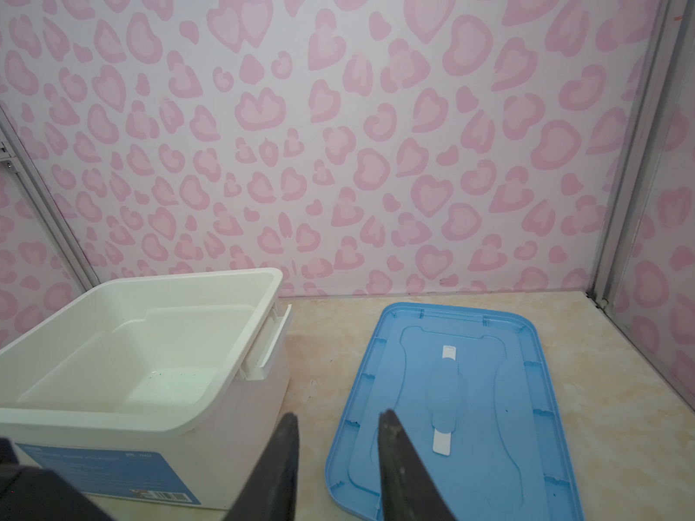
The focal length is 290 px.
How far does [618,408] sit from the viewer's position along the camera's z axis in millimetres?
361

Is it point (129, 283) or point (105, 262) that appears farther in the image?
point (105, 262)

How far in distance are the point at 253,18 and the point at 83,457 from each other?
60.6 centimetres

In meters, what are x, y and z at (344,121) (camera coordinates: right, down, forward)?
(-0.006, -0.233, 0.524)

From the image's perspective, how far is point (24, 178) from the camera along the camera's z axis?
0.639m

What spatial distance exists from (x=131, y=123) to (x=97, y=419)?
1.897ft

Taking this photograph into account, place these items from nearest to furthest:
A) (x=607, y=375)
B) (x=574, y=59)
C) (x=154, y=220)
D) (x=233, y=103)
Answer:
(x=607, y=375)
(x=574, y=59)
(x=233, y=103)
(x=154, y=220)

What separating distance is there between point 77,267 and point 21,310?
140mm

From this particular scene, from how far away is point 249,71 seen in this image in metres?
0.513

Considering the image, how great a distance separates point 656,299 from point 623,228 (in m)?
0.114

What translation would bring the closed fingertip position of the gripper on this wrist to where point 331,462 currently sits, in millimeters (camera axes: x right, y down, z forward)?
(-15, 172, 248)

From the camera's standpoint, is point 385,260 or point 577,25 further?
point 385,260

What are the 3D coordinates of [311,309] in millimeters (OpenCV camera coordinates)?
(-79, 98, 618)

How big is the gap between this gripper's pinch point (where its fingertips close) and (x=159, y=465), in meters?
0.282

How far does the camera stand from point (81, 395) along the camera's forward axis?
0.403m

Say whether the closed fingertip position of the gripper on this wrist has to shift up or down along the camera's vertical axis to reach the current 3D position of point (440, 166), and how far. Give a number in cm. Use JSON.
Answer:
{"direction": "up", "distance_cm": 20.9}

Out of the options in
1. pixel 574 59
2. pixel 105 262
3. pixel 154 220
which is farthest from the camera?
pixel 105 262

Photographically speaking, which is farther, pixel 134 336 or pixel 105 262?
pixel 105 262

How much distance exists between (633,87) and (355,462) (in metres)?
0.620

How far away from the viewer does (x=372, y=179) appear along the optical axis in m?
0.559

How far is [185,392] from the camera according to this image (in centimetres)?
46.7

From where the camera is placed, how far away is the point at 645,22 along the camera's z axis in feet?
1.350

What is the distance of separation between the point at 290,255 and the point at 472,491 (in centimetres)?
49.6

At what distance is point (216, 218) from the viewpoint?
2.119ft

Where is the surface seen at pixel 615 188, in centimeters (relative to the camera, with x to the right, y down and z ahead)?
(43.7, -11.1, 49.6)

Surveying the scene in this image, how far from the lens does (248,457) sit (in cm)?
31.6

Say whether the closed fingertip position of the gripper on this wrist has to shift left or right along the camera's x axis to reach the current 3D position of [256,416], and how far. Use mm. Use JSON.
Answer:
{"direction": "left", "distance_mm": 100}
